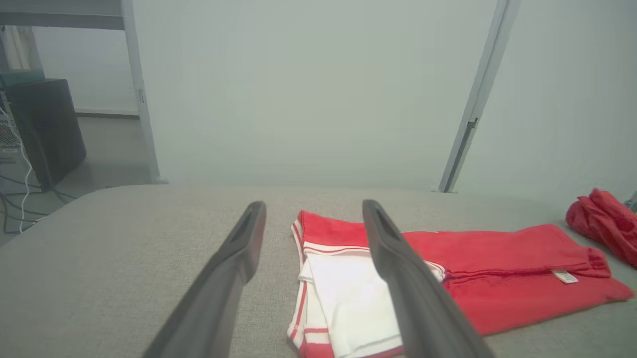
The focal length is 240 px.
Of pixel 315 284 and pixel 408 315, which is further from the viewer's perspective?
pixel 315 284

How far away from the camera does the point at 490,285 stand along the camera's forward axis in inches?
10.89

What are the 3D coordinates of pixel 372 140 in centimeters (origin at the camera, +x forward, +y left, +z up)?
(78.2, -17.2, 16.0)

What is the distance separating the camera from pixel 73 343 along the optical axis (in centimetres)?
18.9

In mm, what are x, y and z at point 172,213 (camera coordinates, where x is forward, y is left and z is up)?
(367, 222, -35)

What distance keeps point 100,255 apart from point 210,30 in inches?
23.02

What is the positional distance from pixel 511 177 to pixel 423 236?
0.830 meters

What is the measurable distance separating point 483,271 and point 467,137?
0.678m

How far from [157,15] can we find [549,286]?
92.3 centimetres

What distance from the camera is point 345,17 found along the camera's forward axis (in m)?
0.626

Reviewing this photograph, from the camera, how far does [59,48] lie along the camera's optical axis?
2.149 meters

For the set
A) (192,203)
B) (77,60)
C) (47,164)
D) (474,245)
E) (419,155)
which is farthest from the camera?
(77,60)

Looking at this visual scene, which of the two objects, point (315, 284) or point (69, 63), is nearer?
point (315, 284)

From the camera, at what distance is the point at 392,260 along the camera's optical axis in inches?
2.96

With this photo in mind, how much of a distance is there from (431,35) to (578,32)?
483 millimetres

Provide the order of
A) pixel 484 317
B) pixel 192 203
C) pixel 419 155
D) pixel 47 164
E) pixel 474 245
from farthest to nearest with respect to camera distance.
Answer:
pixel 47 164 → pixel 419 155 → pixel 192 203 → pixel 474 245 → pixel 484 317

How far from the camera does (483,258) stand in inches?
11.76

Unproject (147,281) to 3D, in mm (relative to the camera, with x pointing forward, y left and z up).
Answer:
(250, 180, -95)

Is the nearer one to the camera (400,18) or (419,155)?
(400,18)

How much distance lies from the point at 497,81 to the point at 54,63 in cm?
356.0

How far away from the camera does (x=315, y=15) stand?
0.617 metres

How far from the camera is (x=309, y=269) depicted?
26.4 centimetres

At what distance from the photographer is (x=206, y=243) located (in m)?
0.308
